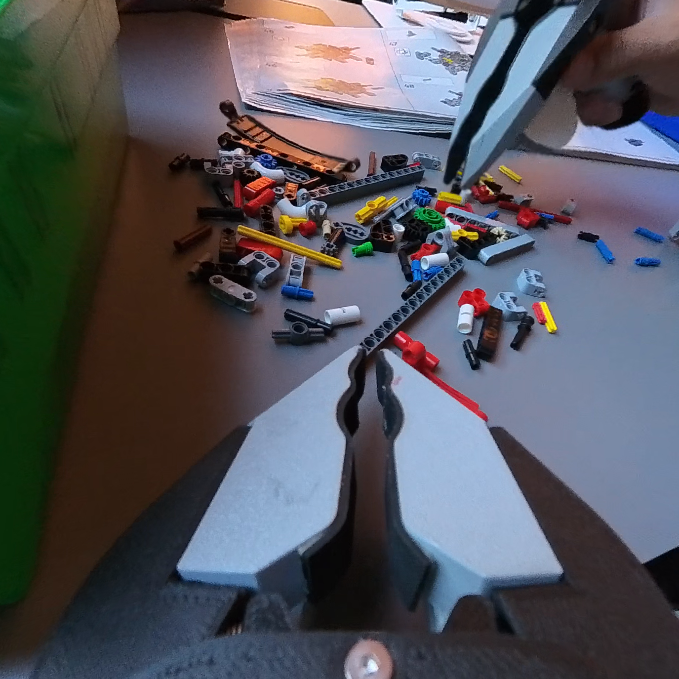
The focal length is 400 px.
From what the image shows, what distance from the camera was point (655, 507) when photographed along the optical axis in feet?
0.508

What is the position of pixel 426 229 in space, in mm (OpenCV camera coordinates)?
(58, -67, 260)

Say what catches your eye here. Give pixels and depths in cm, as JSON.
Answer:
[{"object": "long dark grey holed beam", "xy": [412, 308], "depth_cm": 20.6}, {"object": "red connector", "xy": [417, 351], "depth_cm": 16.8}]

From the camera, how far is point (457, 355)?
19.9 cm

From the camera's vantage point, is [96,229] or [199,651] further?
[96,229]

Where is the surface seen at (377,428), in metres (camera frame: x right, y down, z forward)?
(0.017, 0.038, 0.162)

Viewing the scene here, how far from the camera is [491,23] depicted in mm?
291

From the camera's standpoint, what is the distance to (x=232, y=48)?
1.364 ft

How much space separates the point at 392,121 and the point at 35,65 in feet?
1.015

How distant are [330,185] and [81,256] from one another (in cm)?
16.7

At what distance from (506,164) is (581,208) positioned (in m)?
0.079

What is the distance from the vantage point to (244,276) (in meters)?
0.202

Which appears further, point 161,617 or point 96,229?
point 96,229

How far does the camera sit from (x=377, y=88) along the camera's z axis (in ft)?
1.339

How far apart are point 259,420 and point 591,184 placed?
0.427 m

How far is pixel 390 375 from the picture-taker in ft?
0.377

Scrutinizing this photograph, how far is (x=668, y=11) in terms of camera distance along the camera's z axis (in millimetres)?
245
